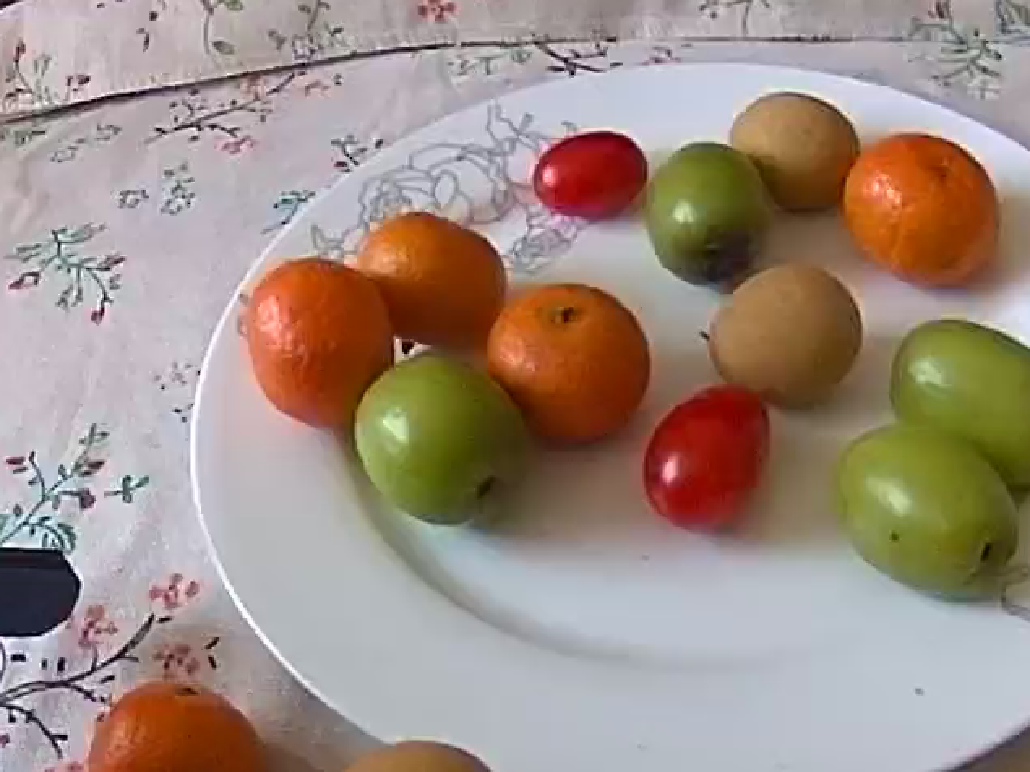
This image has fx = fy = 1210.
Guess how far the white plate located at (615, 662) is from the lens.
7.9 inches
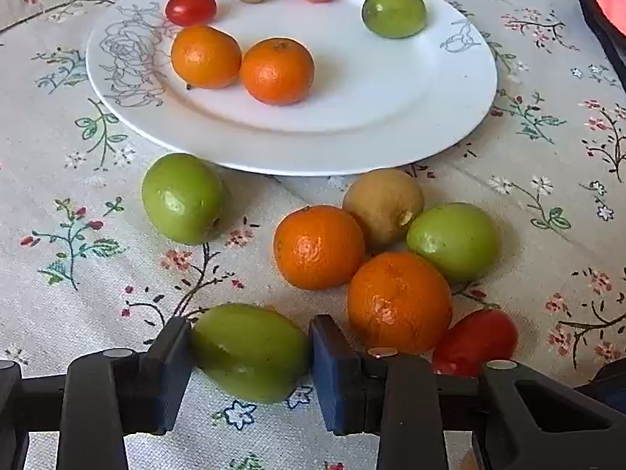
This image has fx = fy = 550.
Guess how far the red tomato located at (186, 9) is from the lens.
10.8 inches
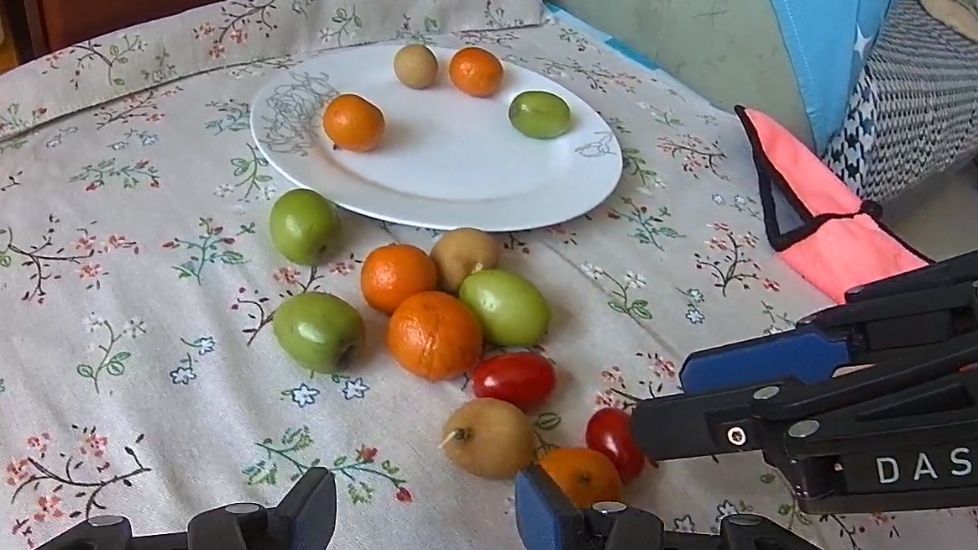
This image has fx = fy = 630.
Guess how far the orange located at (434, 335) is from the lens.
8.5 inches
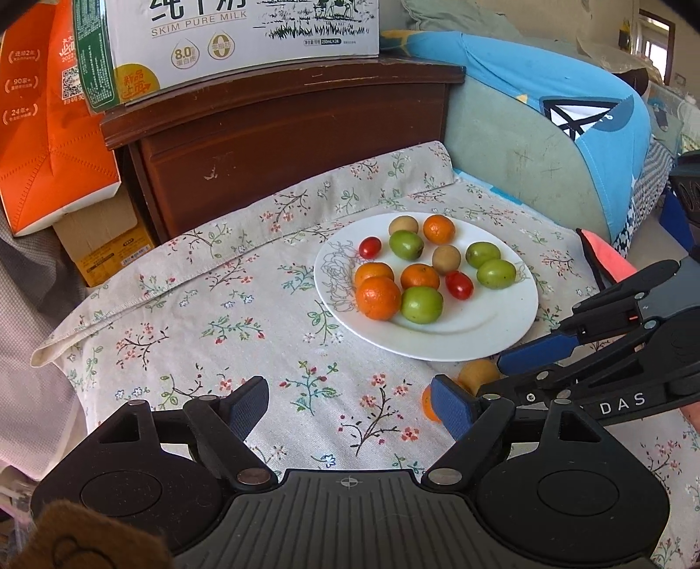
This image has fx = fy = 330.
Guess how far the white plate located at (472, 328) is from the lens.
9.6 inches
